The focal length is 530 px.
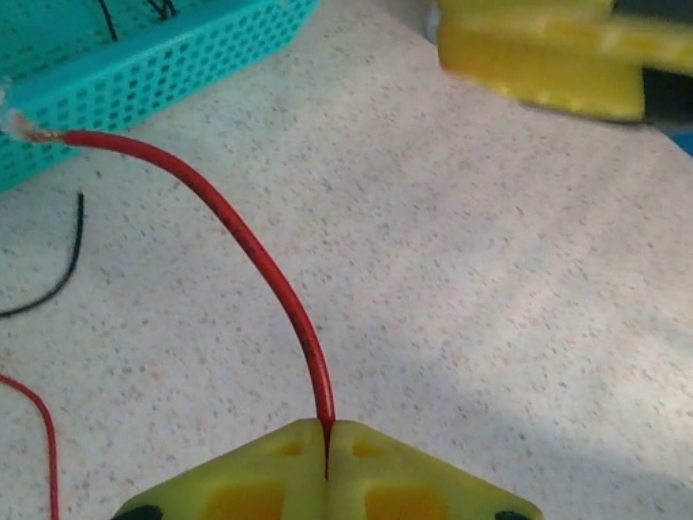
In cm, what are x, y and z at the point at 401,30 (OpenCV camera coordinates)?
(4.7, -19.8, 46.0)

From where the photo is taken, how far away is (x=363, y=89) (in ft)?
1.371

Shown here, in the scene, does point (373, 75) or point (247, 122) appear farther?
point (373, 75)

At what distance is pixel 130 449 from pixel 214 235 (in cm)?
13.2

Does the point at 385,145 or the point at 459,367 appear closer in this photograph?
the point at 459,367

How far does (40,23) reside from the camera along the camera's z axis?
347 mm

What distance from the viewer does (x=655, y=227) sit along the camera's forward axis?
17.84 inches

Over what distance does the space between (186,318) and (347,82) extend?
0.226 metres

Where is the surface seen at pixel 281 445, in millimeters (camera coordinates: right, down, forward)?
(-10, 28, 81)

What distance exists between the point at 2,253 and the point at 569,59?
0.958ft

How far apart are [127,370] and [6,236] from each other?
0.342 ft

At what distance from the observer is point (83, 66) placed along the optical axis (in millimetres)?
226

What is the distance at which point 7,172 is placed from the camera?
275 millimetres

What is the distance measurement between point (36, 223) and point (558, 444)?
346 millimetres

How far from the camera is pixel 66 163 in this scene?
12.48 inches

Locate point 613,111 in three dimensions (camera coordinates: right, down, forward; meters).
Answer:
(0.078, -0.043, 0.158)

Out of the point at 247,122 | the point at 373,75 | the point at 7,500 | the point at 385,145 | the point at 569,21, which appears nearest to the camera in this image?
the point at 569,21

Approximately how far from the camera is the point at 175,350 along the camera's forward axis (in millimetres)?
292

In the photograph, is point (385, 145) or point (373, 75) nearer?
point (385, 145)

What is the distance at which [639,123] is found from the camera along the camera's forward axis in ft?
0.525

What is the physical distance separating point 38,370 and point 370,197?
0.231 metres

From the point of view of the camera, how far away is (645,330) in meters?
0.402

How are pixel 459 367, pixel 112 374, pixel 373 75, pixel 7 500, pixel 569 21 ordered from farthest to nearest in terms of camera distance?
pixel 373 75
pixel 459 367
pixel 112 374
pixel 7 500
pixel 569 21
